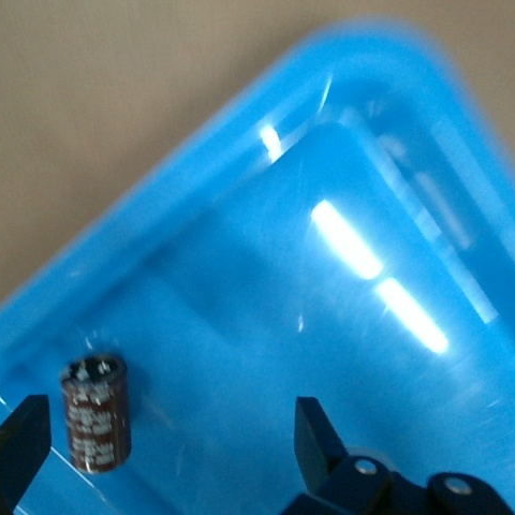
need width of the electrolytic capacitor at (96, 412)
About 28mm
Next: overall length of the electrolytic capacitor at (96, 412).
About 51mm
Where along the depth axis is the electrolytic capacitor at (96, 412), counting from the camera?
About 174mm
